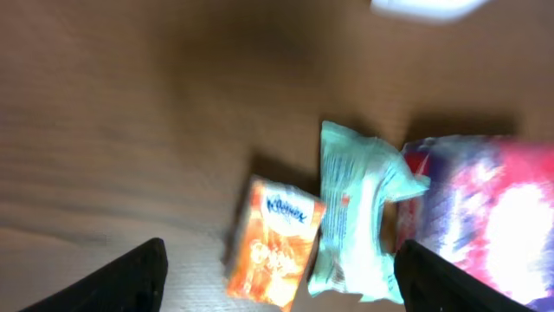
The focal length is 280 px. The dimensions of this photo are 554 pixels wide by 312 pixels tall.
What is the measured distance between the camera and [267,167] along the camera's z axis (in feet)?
0.663

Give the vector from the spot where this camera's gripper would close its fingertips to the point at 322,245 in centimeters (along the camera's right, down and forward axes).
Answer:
(3.2, 3.0, 10.5)

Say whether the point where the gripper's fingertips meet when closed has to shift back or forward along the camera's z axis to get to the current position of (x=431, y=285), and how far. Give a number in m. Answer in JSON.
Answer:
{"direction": "back", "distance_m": 0.021}

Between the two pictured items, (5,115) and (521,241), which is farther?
(521,241)

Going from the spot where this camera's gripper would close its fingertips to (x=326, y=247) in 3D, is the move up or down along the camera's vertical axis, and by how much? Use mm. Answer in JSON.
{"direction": "down", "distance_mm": 28}

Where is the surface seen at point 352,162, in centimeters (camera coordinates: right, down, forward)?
(4.7, 0.4, 17.9)

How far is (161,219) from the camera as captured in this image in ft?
0.610

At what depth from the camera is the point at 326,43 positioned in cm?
20.7

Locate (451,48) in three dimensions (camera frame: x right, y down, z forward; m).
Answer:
(0.145, -0.091, 0.235)

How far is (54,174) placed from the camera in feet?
0.553

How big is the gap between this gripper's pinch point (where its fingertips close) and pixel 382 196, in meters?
0.099

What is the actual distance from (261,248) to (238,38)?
0.138 meters

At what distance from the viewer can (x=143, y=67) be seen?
0.580ft

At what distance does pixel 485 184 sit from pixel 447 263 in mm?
139

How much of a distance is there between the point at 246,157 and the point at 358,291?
0.117m

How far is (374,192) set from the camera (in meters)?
0.169

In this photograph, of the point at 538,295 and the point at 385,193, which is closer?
the point at 385,193

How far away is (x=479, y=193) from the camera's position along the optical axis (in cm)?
18.1

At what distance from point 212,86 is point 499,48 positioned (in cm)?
25.3

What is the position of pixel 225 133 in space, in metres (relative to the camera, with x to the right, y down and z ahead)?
(-0.037, -0.015, 0.193)

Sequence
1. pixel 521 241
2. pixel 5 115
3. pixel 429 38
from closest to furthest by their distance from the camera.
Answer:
1. pixel 5 115
2. pixel 521 241
3. pixel 429 38

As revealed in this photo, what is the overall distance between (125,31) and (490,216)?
26.2cm

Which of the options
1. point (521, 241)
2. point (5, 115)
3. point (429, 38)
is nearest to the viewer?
point (5, 115)

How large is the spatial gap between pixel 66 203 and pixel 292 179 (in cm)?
14.6

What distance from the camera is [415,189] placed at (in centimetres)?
18.0

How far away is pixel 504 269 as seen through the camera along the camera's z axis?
187mm
